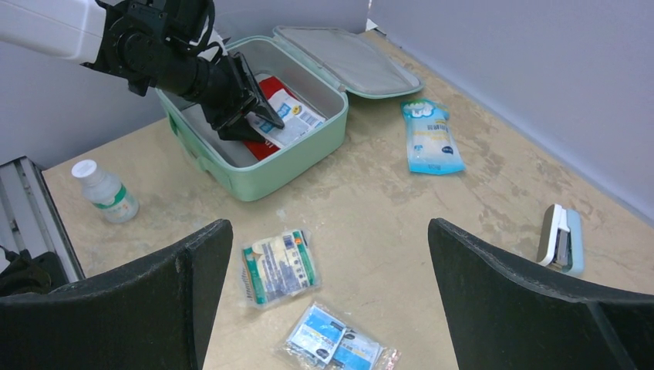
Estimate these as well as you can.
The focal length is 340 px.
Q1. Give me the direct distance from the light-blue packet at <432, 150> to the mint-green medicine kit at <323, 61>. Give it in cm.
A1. 23.7 centimetres

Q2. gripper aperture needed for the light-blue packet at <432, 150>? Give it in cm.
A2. 8.0 centimetres

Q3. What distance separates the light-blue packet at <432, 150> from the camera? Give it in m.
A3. 0.567 metres

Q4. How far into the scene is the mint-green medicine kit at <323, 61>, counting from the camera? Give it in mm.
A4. 559 millimetres

